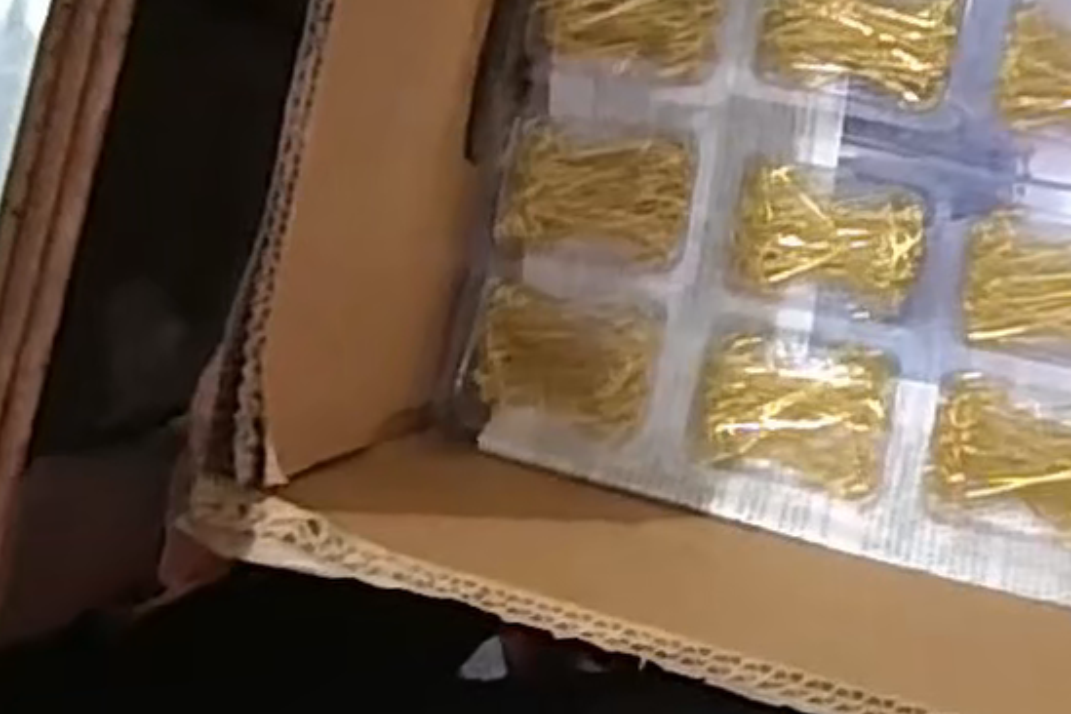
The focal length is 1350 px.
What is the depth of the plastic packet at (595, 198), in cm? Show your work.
Opposite edges: (499, 201), (693, 201)
True size ≈ 7.7 cm
Apparent size = 693 − 499 = 194 px
Distance = focal length × true size ÷ apparent size = 1350 × 7.7 ÷ 194 = 53.6 cm
